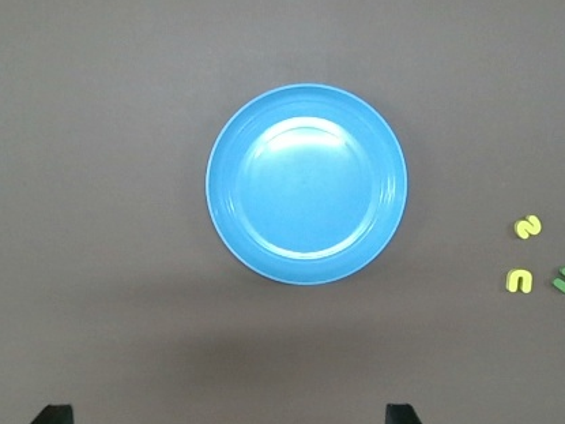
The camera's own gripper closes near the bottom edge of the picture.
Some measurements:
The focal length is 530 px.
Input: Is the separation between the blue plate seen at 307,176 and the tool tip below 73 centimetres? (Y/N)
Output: Y
